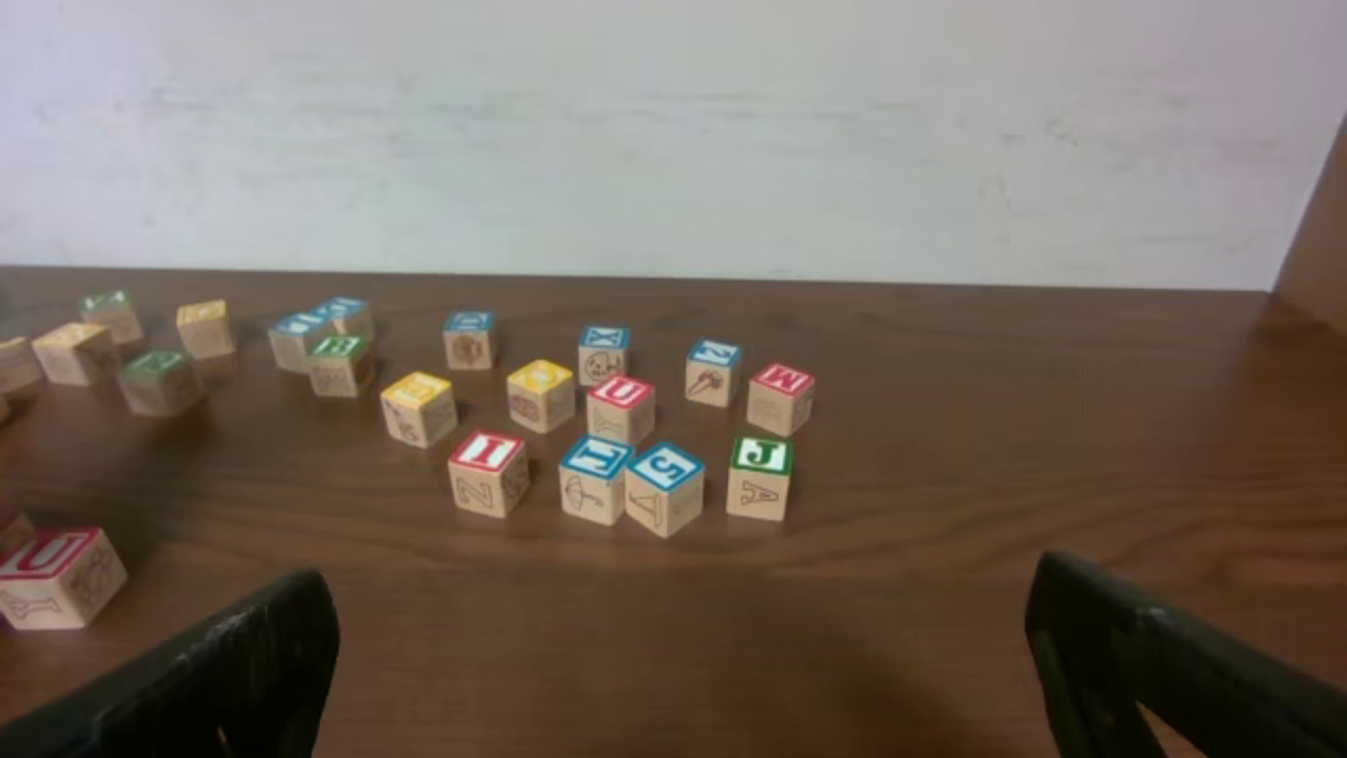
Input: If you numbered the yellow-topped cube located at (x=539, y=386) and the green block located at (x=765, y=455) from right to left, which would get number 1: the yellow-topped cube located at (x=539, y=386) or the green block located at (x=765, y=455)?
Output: the green block
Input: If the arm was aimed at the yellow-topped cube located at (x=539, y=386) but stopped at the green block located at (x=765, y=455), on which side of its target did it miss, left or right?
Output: right
